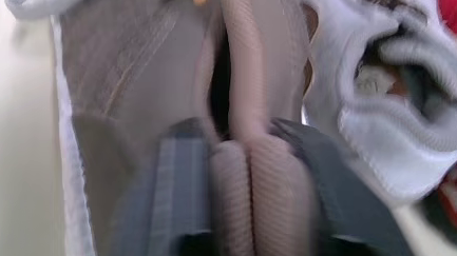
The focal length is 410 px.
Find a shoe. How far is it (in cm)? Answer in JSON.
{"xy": [183, 26], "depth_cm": 10.8}
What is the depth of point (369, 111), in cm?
14.1
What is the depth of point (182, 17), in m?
0.11
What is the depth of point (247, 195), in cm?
6.8
